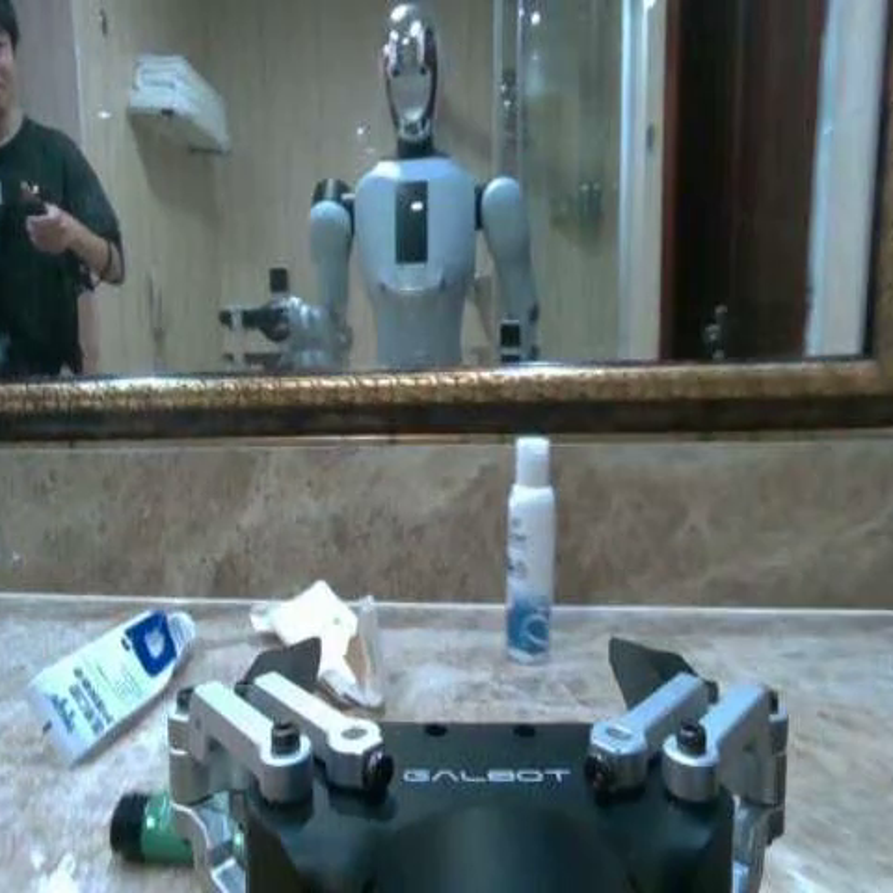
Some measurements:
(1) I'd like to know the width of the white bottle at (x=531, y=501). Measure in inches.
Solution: 1.5 in
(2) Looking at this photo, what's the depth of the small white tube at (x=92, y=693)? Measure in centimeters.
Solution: 42.1 cm
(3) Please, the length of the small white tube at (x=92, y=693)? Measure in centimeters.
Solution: 13.1 cm
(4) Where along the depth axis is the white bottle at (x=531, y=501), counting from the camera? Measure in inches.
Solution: 19.3 in
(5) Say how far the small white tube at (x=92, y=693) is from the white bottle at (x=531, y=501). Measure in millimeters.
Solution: 339 mm
